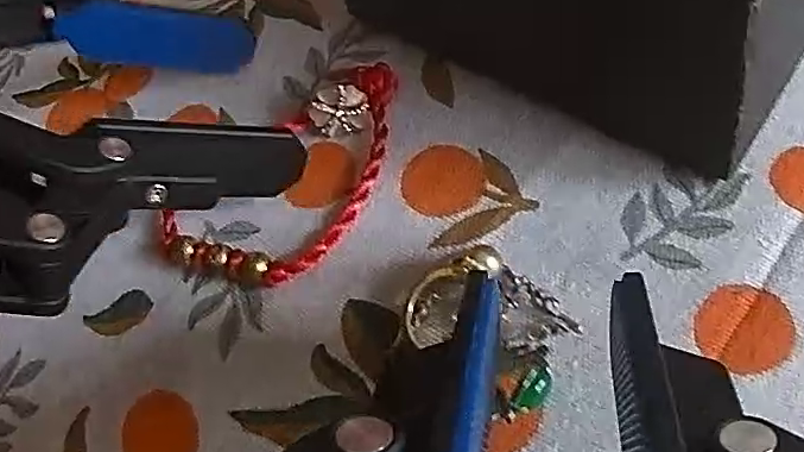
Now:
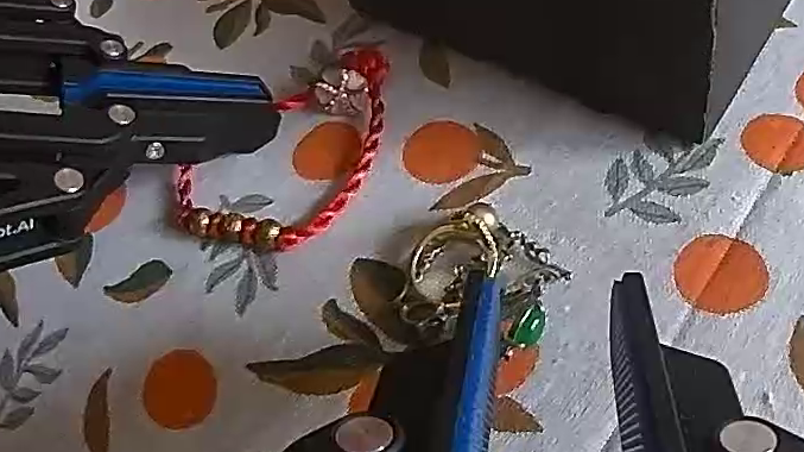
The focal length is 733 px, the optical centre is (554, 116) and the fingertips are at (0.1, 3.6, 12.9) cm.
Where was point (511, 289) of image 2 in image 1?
[515, 340]
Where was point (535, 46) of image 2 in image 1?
[546, 67]
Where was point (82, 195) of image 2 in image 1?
[61, 249]
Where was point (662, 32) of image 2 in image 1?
[688, 62]
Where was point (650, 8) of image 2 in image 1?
[674, 29]
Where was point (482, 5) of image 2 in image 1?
[489, 20]
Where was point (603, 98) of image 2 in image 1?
[621, 125]
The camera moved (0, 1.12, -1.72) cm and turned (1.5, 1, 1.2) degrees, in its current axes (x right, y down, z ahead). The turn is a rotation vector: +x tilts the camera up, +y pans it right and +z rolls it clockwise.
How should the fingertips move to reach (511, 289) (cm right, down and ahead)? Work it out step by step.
Same point in image 1: (515, 340)
Lens distortion: small
Without the rotation = (515, 340) rotated by (-1.5, -1, -1.2) degrees = (507, 362)
Disparity in y = 362 - 289 = 73 px
Pixels from centre = 362 - 116 = 246 px
Depth = (focal length * move down - pixels from centre * move ahead) / disparity = (733 * 1.12 - 246 * (-1.72)) / 73 = (820.96 - (-423.12)) / 73 = 1244.08 / 73 = 17.0 cm
Right of the camera = (x - centre x) * depth / focal length = (511 - 554) * 17.0 / 733 = -1.0 cm
Down from the camera = (y - centre y) * depth / focal length = (289 - 116) * 17.0 / 733 = 4.0 cm
Offset = (right, down, depth) - fingertips = (-1.0, 4.0, 17.0) - (0.1, 3.6, 12.9) = (-1.1, 0.4, 4.1) cm
If I closed now, would that point be between the fingertips? no
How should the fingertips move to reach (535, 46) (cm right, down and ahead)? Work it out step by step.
Same point in image 1: (546, 67)
Lens distortion: small
Without the rotation = (546, 67) rotated by (-1.5, -1, -1.2) degrees = (532, 87)
Disparity in y = 87 - 46 = 41 px
Pixels from centre = 87 - 116 = -29 px
Depth = (focal length * move down - pixels from centre * move ahead) / disparity = (733 * 1.12 - (-29) * (-1.72)) / 41 = (820.96 - 49.88) / 41 = 771.08 / 41 = 18.8 cm
Right of the camera = (x - centre x) * depth / focal length = (535 - 554) * 18.8 / 733 = -0.5 cm
Down from the camera = (y - centre y) * depth / focal length = (46 - 116) * 18.8 / 733 = -1.8 cm
Offset = (right, down, depth) - fingertips = (-0.5, -1.8, 18.8) - (0.1, 3.6, 12.9) = (-0.6, -5.4, 5.9) cm
If I closed now, would that point be between the fingertips? no
